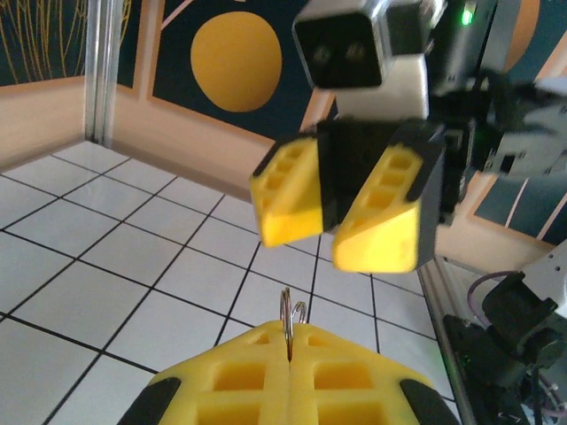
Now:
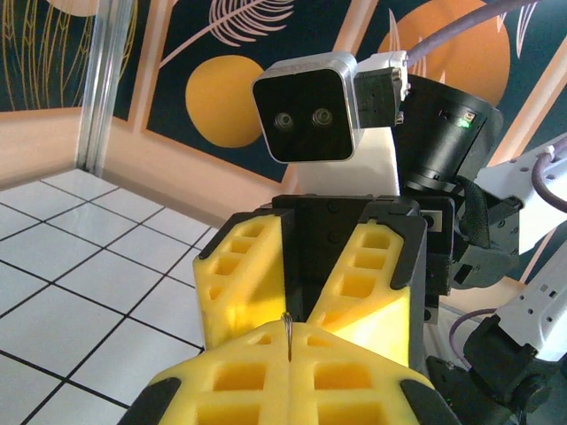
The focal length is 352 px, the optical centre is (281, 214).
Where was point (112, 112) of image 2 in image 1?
[116, 80]
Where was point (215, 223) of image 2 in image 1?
[229, 190]
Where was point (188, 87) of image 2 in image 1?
[192, 49]
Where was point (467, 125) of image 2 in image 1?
moved
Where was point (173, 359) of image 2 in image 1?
[200, 328]
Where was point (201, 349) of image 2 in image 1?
[226, 316]
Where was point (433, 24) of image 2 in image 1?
out of view
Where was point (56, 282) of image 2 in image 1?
[80, 258]
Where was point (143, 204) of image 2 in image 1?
[156, 174]
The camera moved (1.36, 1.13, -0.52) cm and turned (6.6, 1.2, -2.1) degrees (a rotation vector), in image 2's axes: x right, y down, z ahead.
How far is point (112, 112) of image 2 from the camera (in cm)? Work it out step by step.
Same point in image 1: (116, 80)
Lens distortion: small
With the camera's turn undone = (116, 80) rotated by (-6.6, -1.2, 2.1) degrees = (117, 118)
Shift in y = 118 - 112 = 6 px, too small to triangulate
Depth ≈ 73.3 cm
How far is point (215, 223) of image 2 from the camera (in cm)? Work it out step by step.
Same point in image 1: (229, 190)
Lens distortion: small
With the camera's turn undone = (229, 190) rotated by (-6.6, -1.2, 2.1) degrees = (222, 229)
Shift in x = 222 - 215 = 7 px, too small to triangulate
Depth ≈ 77.6 cm
